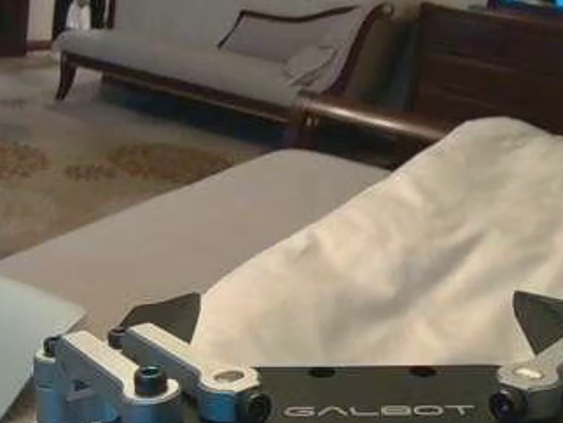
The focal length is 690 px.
From the viewpoint of this photo, the point at column 558, row 72 is 10 feet away.
Looking through the camera, the white bedding seen at column 528, row 245 is about 3 feet away.
Seen from the camera, the point at column 58, row 261 lies at a depth of 3 feet.
In this image, the depth of the point at column 437, row 291 is roughly 2 feet.
Measured in 3D, the distance from the point at column 194, row 142 to the white bedding seen at column 528, row 245 is 9 feet.
The camera is separated from the point at column 194, row 142 by 11 feet.
From the look of it, the point at column 417, row 55 is 10 feet from the camera.
Relative to the camera, the point at column 343, row 39 sits at a depth of 10 feet.
